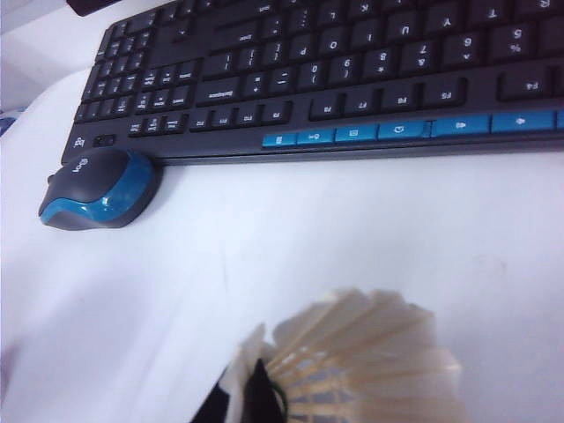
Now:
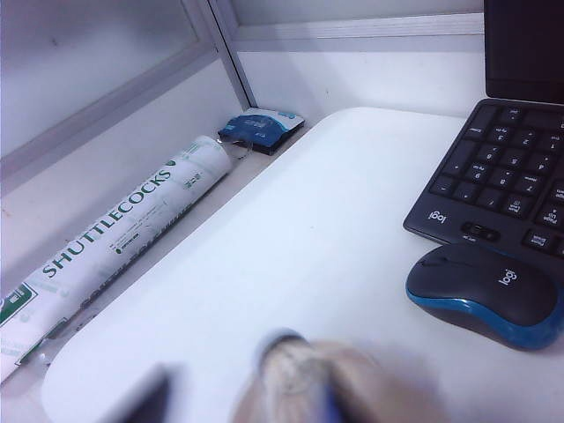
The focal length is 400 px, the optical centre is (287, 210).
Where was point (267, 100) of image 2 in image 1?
[9, 102]
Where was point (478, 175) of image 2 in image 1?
[101, 92]
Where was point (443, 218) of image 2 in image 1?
[83, 141]
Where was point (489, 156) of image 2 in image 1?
[108, 71]
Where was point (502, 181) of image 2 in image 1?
[115, 89]
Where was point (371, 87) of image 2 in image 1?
[68, 52]
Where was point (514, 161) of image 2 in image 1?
[122, 68]
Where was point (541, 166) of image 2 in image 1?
[137, 64]
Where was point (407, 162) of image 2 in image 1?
hidden
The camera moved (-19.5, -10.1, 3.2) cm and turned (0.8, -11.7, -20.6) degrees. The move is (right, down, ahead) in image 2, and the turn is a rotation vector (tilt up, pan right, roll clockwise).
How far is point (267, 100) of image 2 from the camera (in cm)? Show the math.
Match in image 1: (9, 102)
Lens distortion: small
Corrected for the turn = (9, 102) rotated by (-0.8, 11.7, 20.6) degrees = (163, 50)
Shift in x = 163 − 267 = -104 px
Pixels from centre = 163 − 287 = -124 px
Depth = (focal length × move right − pixels from centre × move ahead) / shift = (400 × (-19.5) − (-124) × 3.2) / (-104) = (-7800 − (-396.8)) / (-104) = -7403.2 / (-104) = 71.2 cm
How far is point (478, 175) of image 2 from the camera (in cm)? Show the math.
Match in image 1: (101, 92)
Lens distortion: small
Corrected for the turn = (101, 92) rotated by (-0.8, 11.7, 20.6) degrees = (240, 64)
Shift in x = 240 − 478 = -238 px
Pixels from centre = 240 − 287 = -47 px
Depth = (focal length × move right − pixels from centre × move ahead) / shift = (400 × (-19.5) − (-47) × 3.2) / (-238) = (-7800 − (-150.4)) / (-238) = -7649.6 / (-238) = 32.1 cm
